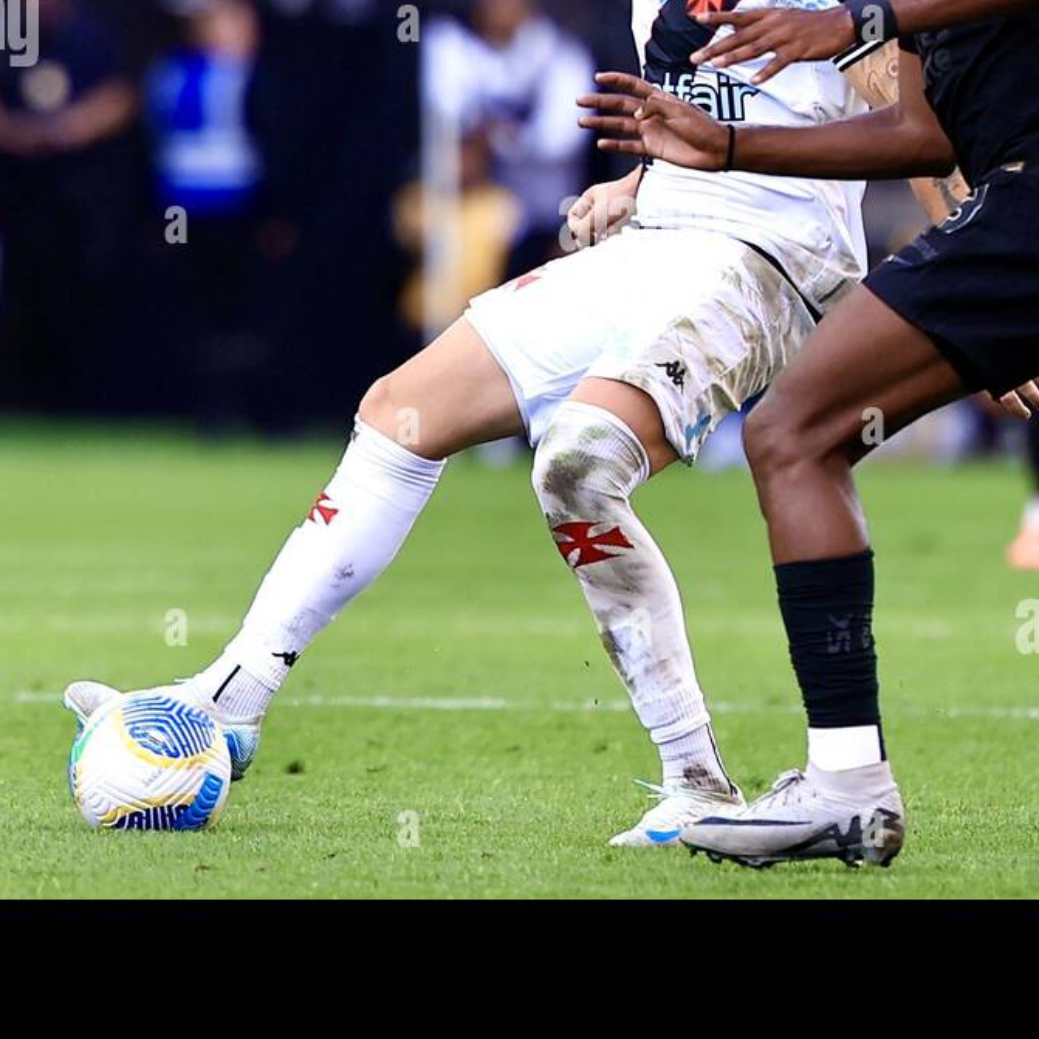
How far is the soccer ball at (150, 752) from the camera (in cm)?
700.8
